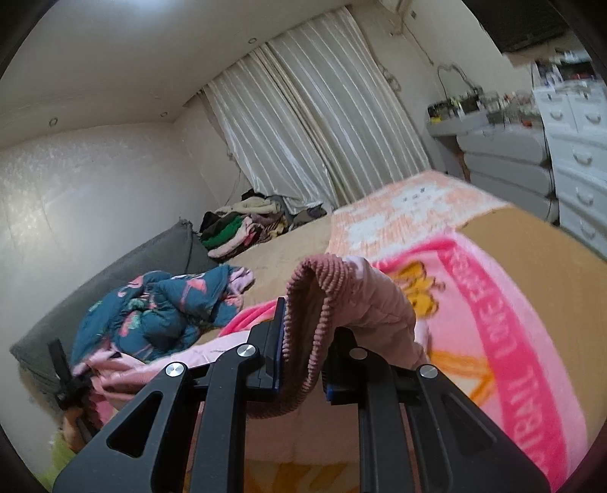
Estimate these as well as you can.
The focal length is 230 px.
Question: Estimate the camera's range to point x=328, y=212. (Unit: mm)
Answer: 2553

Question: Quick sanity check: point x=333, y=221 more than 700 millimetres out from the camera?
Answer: yes

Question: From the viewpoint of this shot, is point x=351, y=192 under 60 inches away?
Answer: no

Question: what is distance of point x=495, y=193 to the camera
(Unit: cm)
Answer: 137

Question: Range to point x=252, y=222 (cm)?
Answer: 236

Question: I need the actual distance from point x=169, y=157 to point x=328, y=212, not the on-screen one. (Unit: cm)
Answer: 221

